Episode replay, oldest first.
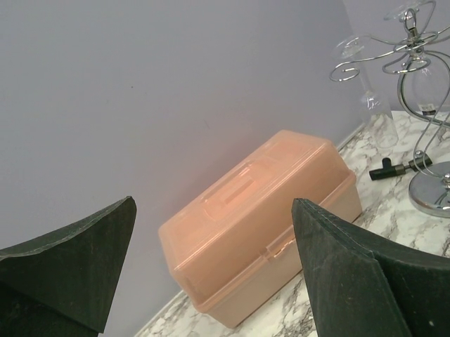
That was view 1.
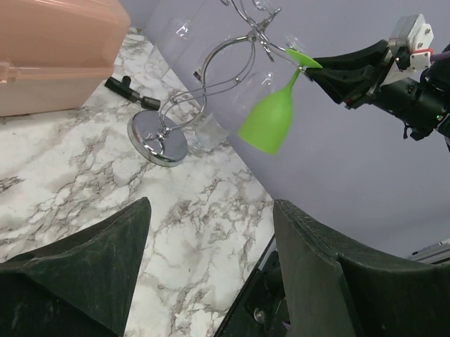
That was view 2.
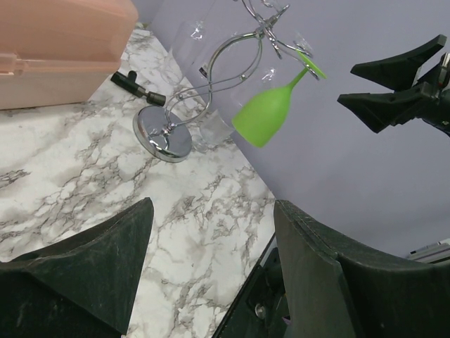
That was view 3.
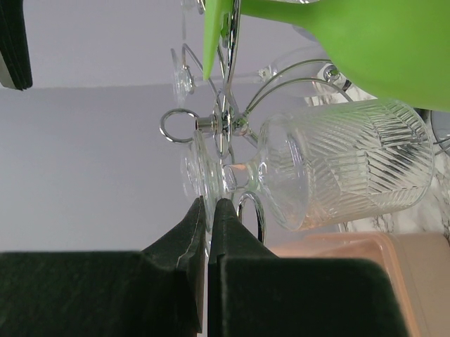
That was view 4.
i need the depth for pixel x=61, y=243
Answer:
Approximately 501 millimetres
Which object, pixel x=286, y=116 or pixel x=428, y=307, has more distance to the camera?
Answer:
Pixel x=428, y=307
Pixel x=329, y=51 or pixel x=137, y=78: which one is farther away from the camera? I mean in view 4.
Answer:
Pixel x=137, y=78
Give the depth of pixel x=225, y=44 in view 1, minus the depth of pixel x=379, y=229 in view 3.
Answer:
-115 millimetres
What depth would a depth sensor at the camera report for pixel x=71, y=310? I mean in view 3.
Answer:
Approximately 68 millimetres
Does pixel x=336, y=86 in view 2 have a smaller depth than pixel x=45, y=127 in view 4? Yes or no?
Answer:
Yes
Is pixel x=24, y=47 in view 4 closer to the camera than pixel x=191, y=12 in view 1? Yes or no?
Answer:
Yes
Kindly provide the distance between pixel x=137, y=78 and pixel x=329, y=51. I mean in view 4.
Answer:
Approximately 542 millimetres
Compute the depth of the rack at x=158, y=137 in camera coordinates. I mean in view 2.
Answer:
Approximately 622 millimetres
